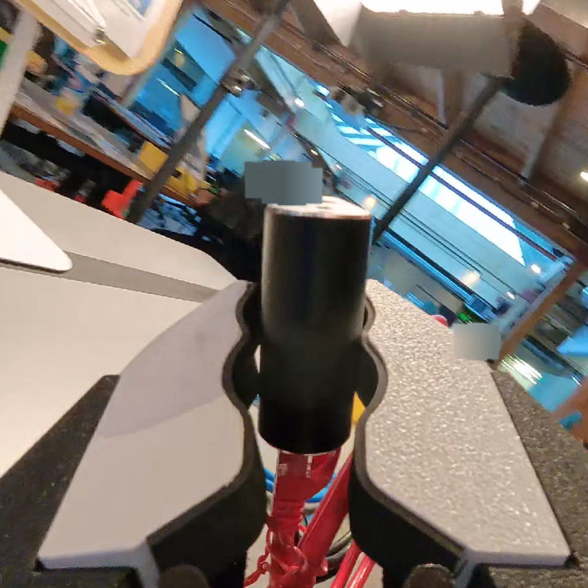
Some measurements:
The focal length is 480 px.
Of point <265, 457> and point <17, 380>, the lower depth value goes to point <17, 380>.
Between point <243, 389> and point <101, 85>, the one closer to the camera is point <243, 389>.
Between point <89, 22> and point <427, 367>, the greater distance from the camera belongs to point <89, 22>.
